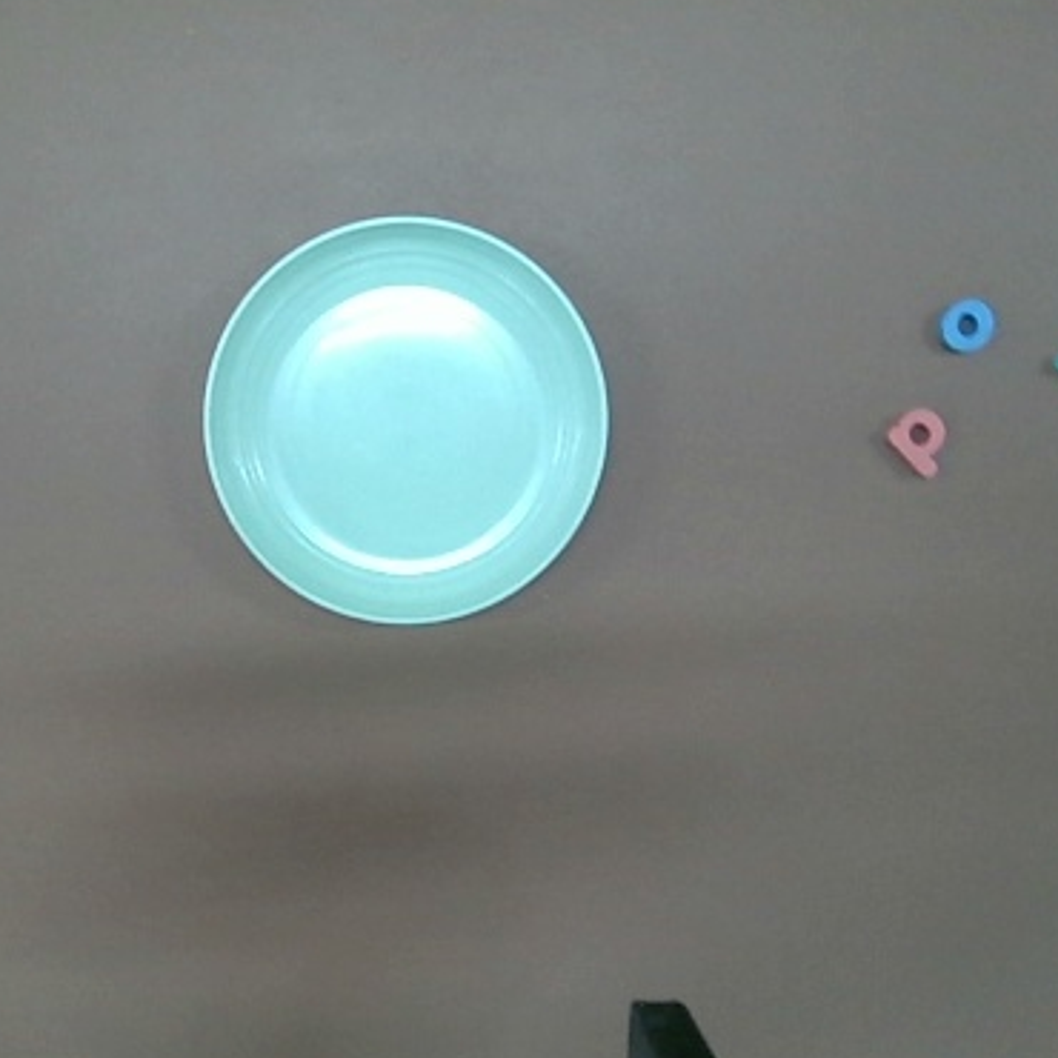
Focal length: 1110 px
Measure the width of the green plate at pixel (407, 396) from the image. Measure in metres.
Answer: about 0.195 metres
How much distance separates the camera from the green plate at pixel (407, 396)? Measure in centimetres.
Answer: about 55.7 centimetres
